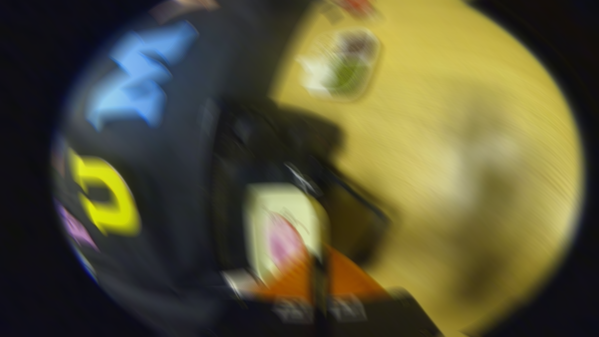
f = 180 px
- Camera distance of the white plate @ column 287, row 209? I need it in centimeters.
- 18.2 centimetres
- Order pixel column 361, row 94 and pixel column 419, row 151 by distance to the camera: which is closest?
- pixel column 419, row 151
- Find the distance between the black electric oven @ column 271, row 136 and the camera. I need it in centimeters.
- 20.4 centimetres
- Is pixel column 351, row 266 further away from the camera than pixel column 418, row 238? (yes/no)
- no
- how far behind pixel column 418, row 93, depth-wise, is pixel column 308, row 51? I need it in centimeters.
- 19.5 centimetres
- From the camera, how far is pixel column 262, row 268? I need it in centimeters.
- 21.5 centimetres
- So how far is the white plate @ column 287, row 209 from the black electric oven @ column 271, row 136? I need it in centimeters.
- 9.7 centimetres
